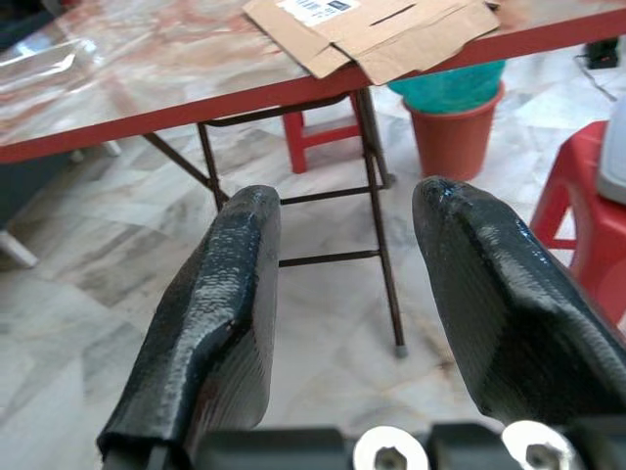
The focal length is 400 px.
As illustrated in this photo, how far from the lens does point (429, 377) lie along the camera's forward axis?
83.1cm

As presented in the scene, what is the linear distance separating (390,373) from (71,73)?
0.78 metres

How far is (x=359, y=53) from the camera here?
0.921 feet

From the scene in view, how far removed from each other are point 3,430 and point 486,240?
1.33 m

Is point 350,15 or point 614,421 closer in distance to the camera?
point 614,421

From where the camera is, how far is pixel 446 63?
281mm

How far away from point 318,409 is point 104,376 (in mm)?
595

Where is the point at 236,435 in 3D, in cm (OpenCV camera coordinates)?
(-1.2, 3.3, 6.4)

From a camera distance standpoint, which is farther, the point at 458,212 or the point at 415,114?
the point at 415,114

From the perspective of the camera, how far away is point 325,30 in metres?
0.33

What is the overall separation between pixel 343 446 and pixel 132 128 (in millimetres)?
354

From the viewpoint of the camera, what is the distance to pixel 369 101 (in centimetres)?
76.1

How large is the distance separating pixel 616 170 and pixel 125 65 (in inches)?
24.29

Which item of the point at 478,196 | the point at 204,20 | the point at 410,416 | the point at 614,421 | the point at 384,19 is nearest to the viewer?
the point at 614,421

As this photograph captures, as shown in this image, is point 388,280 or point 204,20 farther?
point 388,280

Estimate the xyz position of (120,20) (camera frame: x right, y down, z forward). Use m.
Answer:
(-0.313, -0.344, 0.639)

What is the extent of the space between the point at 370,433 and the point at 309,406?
0.86m

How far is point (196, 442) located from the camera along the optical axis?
65mm

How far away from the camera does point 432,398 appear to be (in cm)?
80.3

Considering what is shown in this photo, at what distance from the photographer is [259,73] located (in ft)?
1.08

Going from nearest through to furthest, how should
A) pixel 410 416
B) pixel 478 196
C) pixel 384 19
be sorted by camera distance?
pixel 478 196, pixel 384 19, pixel 410 416

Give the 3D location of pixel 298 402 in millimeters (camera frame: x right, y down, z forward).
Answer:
(-31, 375, 860)

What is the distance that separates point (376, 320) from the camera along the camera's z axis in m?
0.95
